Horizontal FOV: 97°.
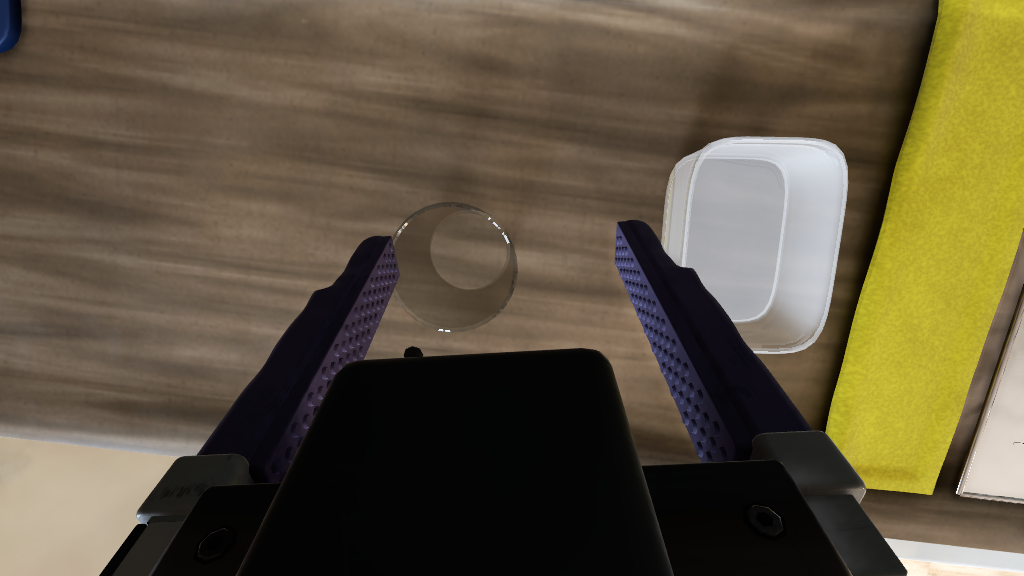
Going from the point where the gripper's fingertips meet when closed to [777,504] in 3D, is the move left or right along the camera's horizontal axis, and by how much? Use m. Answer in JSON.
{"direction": "right", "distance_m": 0.035}

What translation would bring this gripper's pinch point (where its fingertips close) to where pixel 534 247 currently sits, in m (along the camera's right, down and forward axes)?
(0.020, -0.017, 0.179)

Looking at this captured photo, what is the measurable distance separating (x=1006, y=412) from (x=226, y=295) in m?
0.629

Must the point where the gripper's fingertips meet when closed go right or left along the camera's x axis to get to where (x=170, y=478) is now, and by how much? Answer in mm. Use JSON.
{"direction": "left", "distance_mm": 54}

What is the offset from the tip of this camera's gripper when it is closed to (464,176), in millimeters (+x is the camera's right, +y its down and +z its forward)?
(-33, -69, 169)

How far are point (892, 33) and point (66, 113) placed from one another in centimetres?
59.4

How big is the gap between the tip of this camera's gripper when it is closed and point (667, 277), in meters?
0.064

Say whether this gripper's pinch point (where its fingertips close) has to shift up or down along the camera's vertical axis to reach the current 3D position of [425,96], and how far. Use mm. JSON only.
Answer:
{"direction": "up", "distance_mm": 124}

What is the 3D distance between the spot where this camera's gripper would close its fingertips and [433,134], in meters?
0.199

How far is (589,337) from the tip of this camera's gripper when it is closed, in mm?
209

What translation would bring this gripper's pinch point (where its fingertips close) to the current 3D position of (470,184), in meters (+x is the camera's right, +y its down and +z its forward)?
(-0.028, -0.063, 0.170)

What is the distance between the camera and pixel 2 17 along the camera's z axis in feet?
1.028

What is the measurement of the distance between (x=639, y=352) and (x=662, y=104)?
0.612ft

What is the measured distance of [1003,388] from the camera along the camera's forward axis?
14.17 inches

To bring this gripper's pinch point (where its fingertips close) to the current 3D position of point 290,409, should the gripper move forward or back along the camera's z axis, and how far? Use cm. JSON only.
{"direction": "back", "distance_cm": 7.7}

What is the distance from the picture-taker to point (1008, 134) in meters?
0.317

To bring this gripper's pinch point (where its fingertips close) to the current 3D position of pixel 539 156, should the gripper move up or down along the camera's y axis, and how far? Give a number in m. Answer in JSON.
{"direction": "up", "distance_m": 0.082}

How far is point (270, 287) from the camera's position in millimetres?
356

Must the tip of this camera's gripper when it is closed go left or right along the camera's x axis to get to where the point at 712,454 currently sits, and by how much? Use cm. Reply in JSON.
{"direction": "right", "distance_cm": 4.1}

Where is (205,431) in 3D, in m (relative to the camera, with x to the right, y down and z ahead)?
(-0.257, 0.120, 0.380)
